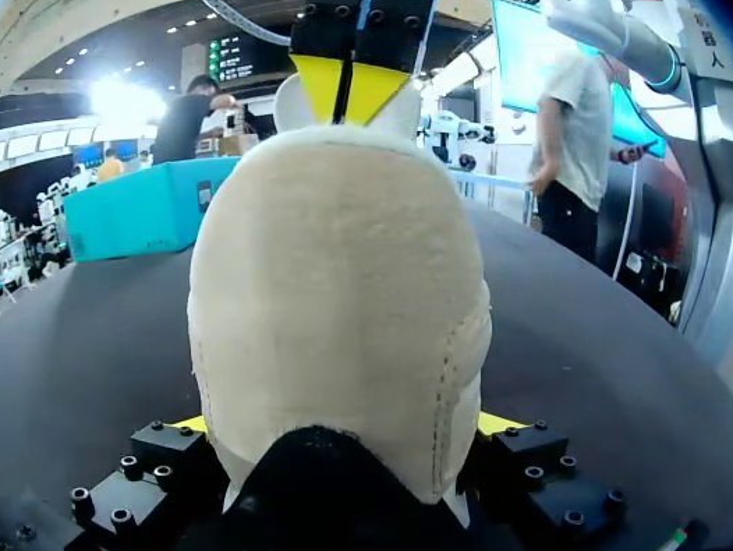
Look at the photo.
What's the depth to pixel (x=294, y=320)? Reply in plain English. The z-distance from the camera to pixel (x=294, y=320) is 0.058 m.
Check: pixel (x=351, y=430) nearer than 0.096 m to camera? yes
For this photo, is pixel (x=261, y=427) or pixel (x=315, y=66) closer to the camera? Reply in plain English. Between pixel (x=261, y=427) and pixel (x=315, y=66), the lens is nearest to pixel (x=261, y=427).
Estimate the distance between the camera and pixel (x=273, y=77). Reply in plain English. The range from the camera to pixel (x=273, y=77) is 4.981 m.
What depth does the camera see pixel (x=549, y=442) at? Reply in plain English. The distance from the camera to pixel (x=549, y=442) is 0.064 m.
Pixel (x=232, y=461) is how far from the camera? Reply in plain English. The depth at pixel (x=232, y=461) is 0.062 m.
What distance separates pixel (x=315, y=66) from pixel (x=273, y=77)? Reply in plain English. The estimated distance from pixel (x=273, y=77) to pixel (x=315, y=66) is 6.683 m.
